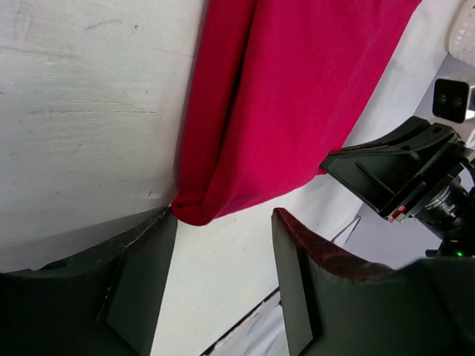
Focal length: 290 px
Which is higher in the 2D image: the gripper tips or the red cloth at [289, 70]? the red cloth at [289, 70]
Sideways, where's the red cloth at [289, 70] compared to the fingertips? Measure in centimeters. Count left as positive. -3
